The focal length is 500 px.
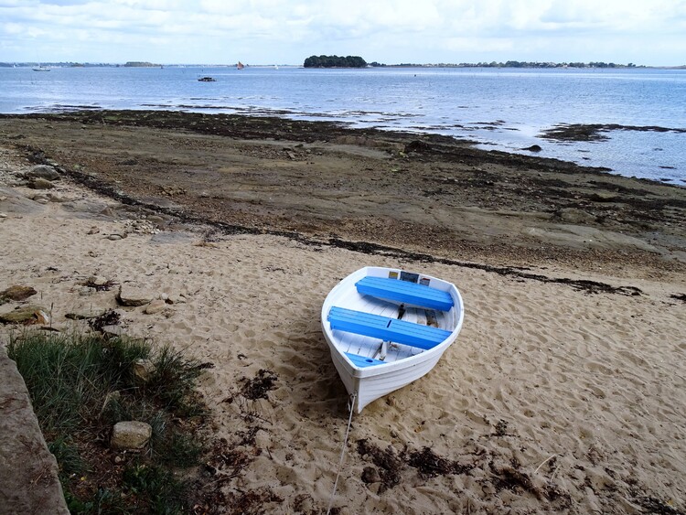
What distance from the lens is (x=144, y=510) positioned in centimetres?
346

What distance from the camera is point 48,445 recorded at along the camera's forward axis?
3.47 m

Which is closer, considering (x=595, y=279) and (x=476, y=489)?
(x=476, y=489)

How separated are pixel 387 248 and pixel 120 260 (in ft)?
16.7

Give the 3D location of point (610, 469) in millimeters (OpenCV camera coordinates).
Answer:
(2445, 1940, 4578)

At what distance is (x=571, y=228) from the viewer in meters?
12.5

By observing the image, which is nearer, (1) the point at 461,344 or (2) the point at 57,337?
(2) the point at 57,337

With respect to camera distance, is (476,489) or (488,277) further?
(488,277)

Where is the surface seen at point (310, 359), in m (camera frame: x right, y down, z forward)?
(-0.39, 1.23, 6.00)

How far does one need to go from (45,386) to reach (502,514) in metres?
3.79

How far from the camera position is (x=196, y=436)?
4426 millimetres

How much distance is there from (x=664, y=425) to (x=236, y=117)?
32.6 m

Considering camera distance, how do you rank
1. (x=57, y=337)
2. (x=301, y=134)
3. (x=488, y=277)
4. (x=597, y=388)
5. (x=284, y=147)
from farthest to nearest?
(x=301, y=134) > (x=284, y=147) > (x=488, y=277) > (x=597, y=388) > (x=57, y=337)

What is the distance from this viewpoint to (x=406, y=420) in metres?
5.08

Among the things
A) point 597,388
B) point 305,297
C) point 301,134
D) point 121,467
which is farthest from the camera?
point 301,134

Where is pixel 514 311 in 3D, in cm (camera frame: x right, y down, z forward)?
(262, 83, 766)

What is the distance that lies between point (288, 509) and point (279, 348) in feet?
8.11

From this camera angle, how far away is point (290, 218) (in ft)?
40.3

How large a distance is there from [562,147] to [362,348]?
79.4 feet

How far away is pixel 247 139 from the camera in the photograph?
24.1 m

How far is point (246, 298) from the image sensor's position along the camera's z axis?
730cm

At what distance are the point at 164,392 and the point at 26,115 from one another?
33288 millimetres

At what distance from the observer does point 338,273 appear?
8547 millimetres
